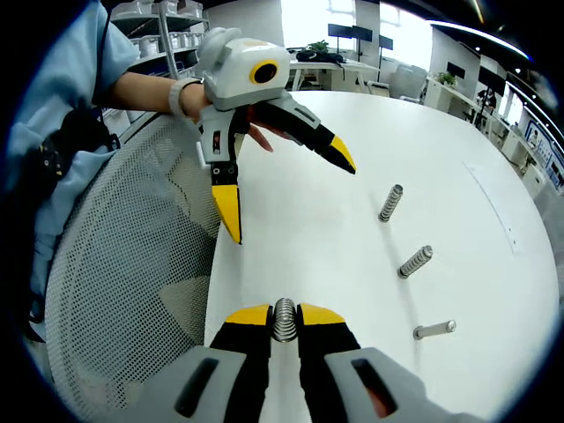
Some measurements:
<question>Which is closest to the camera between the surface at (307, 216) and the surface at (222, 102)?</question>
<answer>the surface at (222, 102)</answer>
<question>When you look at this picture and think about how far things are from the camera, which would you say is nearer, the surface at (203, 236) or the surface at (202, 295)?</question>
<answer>the surface at (202, 295)</answer>
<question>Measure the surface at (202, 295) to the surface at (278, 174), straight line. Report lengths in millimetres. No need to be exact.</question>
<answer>223 mm</answer>
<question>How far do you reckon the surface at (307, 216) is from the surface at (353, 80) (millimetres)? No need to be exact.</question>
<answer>2610 mm</answer>
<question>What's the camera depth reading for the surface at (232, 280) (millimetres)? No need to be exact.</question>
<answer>200 mm</answer>
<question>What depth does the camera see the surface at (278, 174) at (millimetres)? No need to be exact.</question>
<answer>301 mm</answer>
